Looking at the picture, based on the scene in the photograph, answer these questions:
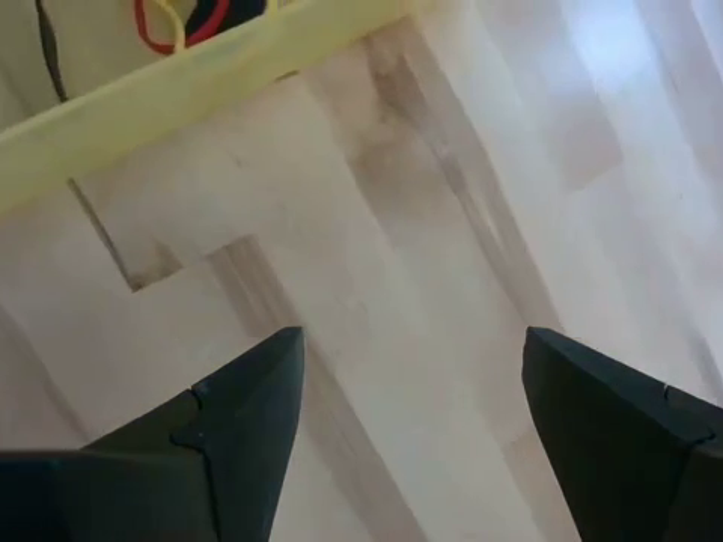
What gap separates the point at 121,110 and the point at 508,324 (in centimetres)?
16.2

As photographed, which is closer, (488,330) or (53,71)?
(53,71)

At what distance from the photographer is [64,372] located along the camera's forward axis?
0.15 metres

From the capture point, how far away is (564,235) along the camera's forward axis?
0.22 metres

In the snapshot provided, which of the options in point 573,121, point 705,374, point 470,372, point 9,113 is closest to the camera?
point 9,113

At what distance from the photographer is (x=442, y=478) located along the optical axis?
0.19 meters

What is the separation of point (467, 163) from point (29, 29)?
0.16 metres

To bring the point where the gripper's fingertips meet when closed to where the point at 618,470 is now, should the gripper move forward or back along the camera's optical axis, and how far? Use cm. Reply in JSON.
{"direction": "back", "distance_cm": 3.7}

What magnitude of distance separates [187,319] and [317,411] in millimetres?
56

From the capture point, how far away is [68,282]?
155 mm

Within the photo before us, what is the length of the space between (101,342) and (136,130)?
0.07 meters

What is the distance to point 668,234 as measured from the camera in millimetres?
240

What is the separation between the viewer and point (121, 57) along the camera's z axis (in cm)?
16.1

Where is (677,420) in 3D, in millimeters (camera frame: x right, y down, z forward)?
(42, 20, 63)

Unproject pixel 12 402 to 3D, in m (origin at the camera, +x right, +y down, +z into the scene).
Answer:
(-0.104, 0.039, 0.148)

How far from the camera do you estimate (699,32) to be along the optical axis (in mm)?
254

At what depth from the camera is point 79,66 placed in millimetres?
157

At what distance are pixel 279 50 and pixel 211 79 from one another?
0.02 meters

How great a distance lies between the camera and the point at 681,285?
241 mm

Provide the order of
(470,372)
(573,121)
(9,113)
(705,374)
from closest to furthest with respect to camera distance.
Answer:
(9,113)
(470,372)
(573,121)
(705,374)

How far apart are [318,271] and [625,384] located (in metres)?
0.12

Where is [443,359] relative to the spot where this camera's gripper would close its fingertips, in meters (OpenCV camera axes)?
(0.019, 0.017, 0.087)

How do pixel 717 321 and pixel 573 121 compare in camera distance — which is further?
pixel 717 321

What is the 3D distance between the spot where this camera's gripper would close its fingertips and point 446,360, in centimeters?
9.2

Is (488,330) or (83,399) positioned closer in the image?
(83,399)

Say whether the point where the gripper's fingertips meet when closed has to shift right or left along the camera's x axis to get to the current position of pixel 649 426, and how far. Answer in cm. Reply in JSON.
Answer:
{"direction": "right", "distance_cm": 2.5}

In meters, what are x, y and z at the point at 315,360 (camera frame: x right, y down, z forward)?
(-0.017, 0.033, 0.179)
